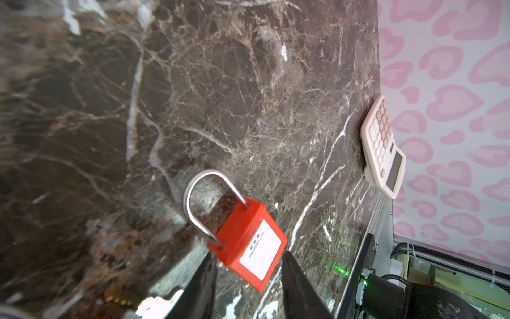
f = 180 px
Q: Along the line the hand is pointing, how far ahead of the fingertips does the calculator lie? Round it.
A: 22 centimeters.
Q: Is the calculator on the gripper's right or left side?
A: Right.
